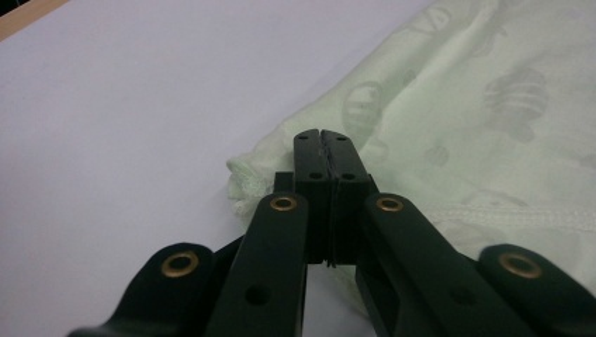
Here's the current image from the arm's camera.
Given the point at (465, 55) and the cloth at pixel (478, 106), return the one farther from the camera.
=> I'd go with the point at (465, 55).
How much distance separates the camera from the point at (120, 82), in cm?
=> 17.2cm from the camera.
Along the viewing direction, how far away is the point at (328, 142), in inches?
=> 3.9in from the camera.
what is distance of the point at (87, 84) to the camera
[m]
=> Roughly 0.176m.
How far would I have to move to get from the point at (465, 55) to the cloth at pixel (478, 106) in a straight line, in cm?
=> I get 4.0cm.
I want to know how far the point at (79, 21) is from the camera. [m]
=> 0.215m, roughly.
